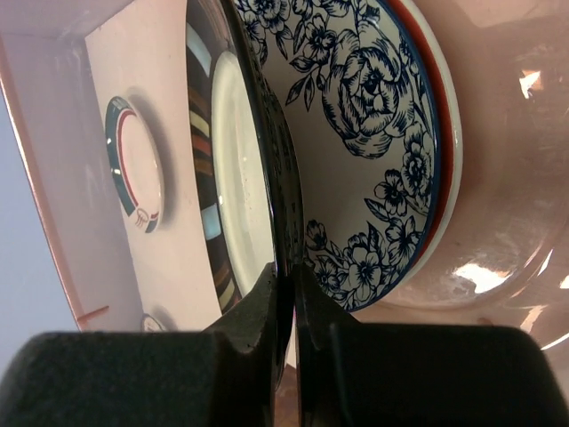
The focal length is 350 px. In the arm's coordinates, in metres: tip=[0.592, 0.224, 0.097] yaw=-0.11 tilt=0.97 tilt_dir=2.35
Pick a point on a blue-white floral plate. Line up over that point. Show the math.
Blue-white floral plate: pixel (360, 235)
Where the gripper would land: (375, 233)
Gap right in the image: about -0.010 m
Gap up in the image: about -0.003 m
Image right, in the arm's axes = (cos(yaw), sin(yaw)) = (cos(-0.11), sin(-0.11)) = (0.994, -0.110)
Image up, in the arm's axes = (-sin(yaw), cos(yaw)) = (0.110, 0.994)
Move = gap right * image right + gap up * image up = -0.010 * (0.994, -0.110) + (-0.003) * (0.110, 0.994) = (-0.010, -0.002) m
Target = tip + move = (0.592, 0.224) + (-0.010, -0.002) = (0.582, 0.222) m
Length of the move = sqrt((-0.010)^2 + (-0.002)^2) = 0.010 m
Lined up to begin with (within 0.02 m)? 0.010 < 0.02, so yes
